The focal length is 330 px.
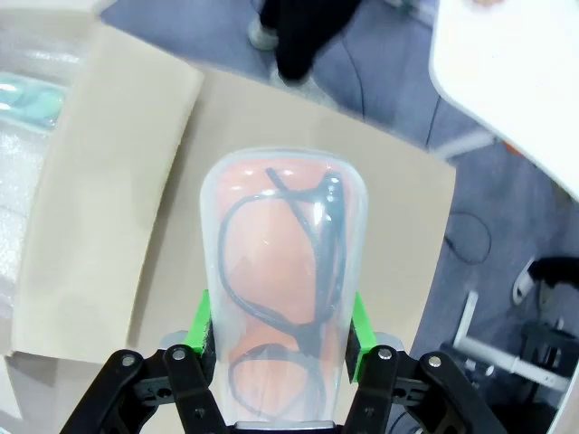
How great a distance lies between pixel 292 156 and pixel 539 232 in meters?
1.803

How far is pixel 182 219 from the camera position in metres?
0.372

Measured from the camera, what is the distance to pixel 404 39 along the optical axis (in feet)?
4.102

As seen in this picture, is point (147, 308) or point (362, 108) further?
point (362, 108)

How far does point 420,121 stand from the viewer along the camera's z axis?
1.245 m

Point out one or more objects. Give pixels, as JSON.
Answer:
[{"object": "pale pink glasses case", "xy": [280, 288]}]

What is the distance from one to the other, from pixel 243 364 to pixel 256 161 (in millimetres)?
81

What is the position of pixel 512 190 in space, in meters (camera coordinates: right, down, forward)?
(1.128, -0.183, 1.359)

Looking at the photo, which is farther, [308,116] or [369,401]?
[308,116]

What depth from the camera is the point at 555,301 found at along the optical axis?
53.91 inches

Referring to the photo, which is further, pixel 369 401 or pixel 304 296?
pixel 304 296

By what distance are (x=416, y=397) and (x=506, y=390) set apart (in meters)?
1.805

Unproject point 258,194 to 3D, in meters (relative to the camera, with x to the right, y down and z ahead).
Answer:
(-0.009, -0.011, 0.114)

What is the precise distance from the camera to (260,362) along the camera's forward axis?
126 millimetres

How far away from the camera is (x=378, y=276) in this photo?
37.5 centimetres

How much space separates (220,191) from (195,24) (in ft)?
4.012

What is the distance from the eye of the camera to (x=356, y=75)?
1236mm

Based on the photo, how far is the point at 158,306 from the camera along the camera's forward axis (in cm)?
36.6
